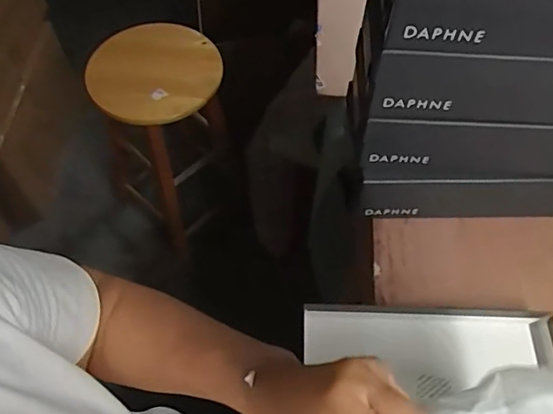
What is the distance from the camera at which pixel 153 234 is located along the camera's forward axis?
1.375 meters

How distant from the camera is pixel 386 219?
0.729m

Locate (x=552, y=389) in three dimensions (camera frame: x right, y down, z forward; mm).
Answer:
(214, 142, 401)

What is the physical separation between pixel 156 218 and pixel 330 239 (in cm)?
59.7

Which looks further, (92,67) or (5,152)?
(5,152)

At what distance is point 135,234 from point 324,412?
1.184 m

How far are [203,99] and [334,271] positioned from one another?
42.7cm

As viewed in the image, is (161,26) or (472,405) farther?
(161,26)

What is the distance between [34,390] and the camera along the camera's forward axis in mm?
277

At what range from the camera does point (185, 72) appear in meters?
1.065

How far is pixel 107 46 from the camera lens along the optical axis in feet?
3.617

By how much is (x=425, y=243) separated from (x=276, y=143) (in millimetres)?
583

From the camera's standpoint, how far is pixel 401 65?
1.707 ft

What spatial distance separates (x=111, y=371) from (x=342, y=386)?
0.202 m

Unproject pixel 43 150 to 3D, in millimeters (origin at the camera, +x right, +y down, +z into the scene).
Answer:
(-642, -156, 1421)

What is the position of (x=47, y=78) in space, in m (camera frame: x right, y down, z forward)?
(-0.605, -0.340, 1.365)

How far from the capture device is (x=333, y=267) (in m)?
0.953

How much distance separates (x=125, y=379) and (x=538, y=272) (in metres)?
0.559

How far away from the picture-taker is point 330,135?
893 millimetres

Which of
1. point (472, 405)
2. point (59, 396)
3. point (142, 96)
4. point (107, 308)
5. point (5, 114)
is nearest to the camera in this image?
point (59, 396)

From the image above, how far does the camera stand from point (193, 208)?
54.51 inches

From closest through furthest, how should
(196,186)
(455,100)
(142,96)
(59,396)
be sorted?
(59,396) < (455,100) < (142,96) < (196,186)

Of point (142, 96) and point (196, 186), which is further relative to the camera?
point (196, 186)
